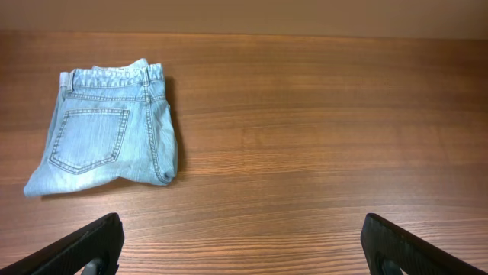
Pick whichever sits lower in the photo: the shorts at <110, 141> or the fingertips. The fingertips.
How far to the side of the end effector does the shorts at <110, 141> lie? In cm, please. Left 25 cm.
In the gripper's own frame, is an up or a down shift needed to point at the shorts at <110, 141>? Down.
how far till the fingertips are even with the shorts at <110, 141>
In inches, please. ~13 in.
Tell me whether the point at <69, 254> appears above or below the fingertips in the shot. Below.
